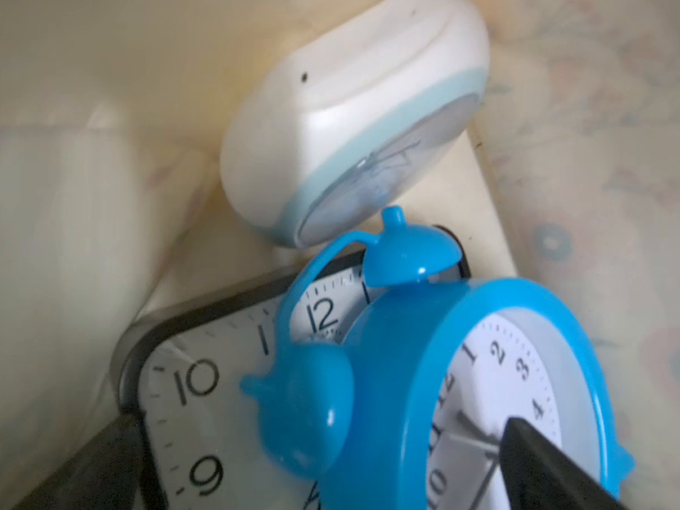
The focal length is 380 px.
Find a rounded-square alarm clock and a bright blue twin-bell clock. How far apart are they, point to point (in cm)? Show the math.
Rounded-square alarm clock: at (365, 104), depth ≈ 8.4 cm
Bright blue twin-bell clock: at (508, 335), depth ≈ 13.7 cm
Gap across the image ≈ 8.5 cm
Depth gap = 13.7 - 8.4 = 5.3 cm
Total distance = sqrt(gap across the image^2 + depth gap^2) = sqrt(8.5^2 + 5.3^2) = 10.0 cm
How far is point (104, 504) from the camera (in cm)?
8.2
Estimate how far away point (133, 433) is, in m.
0.094
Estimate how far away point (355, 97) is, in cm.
8.4
